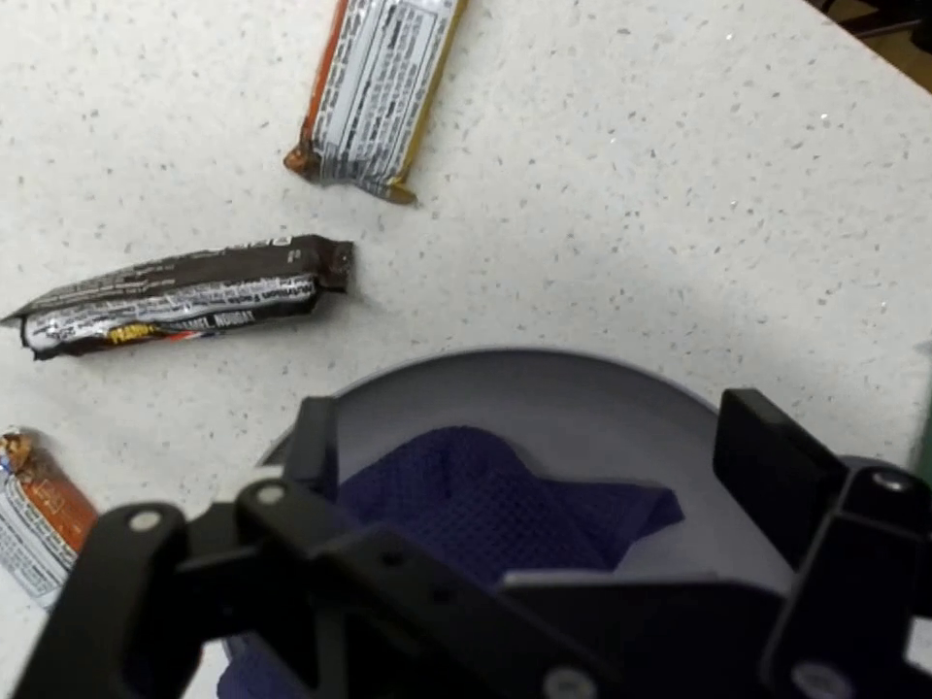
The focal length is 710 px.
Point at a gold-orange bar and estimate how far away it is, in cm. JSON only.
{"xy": [382, 93], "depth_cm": 23.8}
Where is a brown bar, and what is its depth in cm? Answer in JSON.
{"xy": [184, 296], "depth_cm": 26.6}
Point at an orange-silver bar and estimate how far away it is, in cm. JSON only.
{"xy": [23, 518], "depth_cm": 30.2}
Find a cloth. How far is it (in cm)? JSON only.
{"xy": [466, 505], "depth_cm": 26.8}
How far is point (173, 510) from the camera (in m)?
0.110
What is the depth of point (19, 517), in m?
0.302
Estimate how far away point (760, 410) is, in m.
0.145
